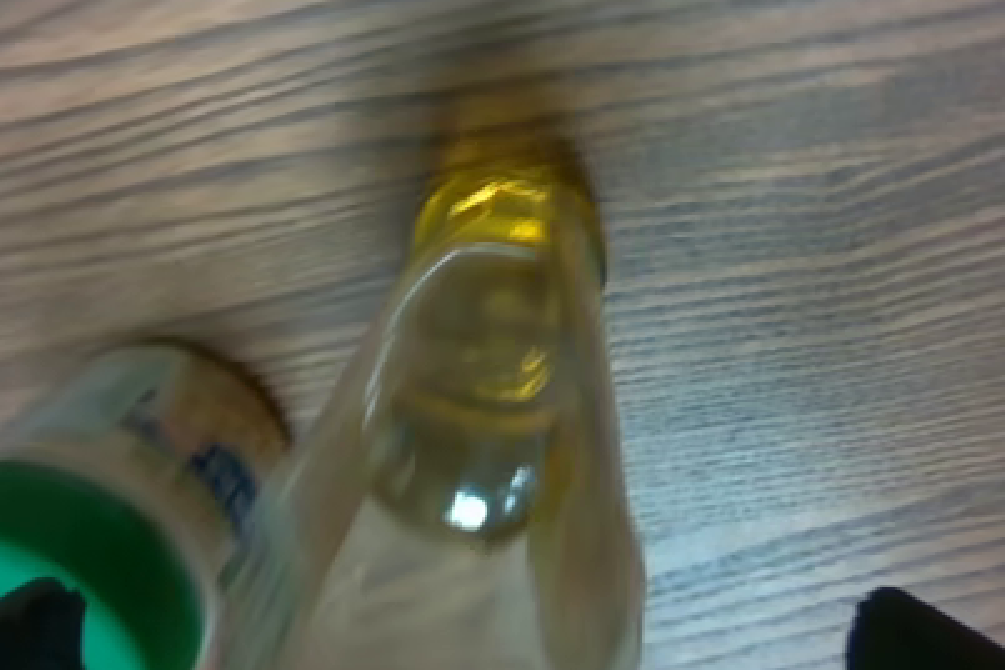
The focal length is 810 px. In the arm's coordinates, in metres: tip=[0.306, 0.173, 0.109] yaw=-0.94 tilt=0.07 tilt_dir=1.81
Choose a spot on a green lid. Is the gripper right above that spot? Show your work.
Green lid: at (8, 523)
Spot straight below the gripper: (522, 292)
Offset right in the image ≈ -0.087 m
Offset up in the image ≈ -0.018 m
Image right, in the arm's axes = (cos(yaw), sin(yaw)) = (cos(-0.94), sin(-0.94)) = (0.590, -0.808)
Image up, in the arm's axes = (-sin(yaw), cos(yaw)) = (0.808, 0.590)
Move = offset right * image right + offset up * image up = -0.087 * (0.590, -0.808) + (-0.018) * (0.808, 0.590) = (-0.066, 0.060) m
Goal = tip + move = (0.306, 0.173) + (-0.066, 0.060) = (0.240, 0.233) m
Distance to move = sqrt((-0.066)^2 + 0.060^2) = 0.089 m
Lined up (within 0.02 m)? 0.089 >= 0.02, so no
